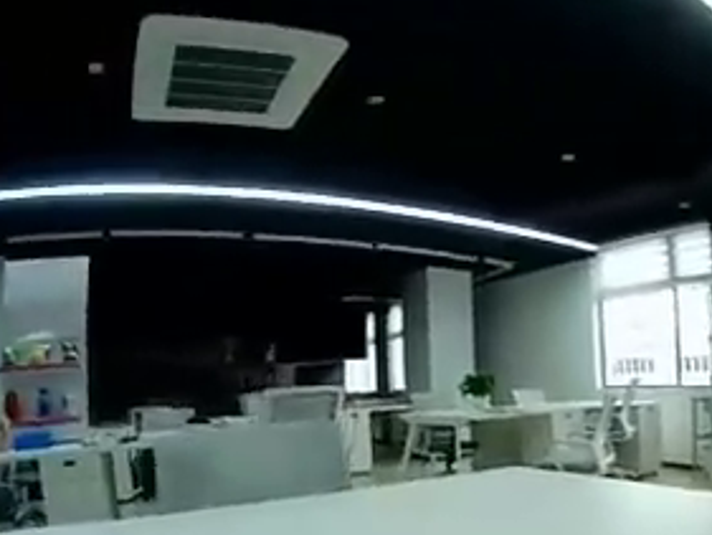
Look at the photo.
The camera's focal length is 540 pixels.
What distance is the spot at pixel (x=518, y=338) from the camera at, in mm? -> approximately 5983 mm
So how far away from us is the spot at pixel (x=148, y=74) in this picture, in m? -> approximately 2.338 m
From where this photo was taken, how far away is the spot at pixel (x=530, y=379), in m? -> approximately 5.754 m
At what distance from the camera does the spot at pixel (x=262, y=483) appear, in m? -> approximately 1.082 m
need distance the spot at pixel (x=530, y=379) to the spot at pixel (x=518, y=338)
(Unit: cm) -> approximately 50.8 cm
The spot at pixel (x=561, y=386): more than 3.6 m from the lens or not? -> yes
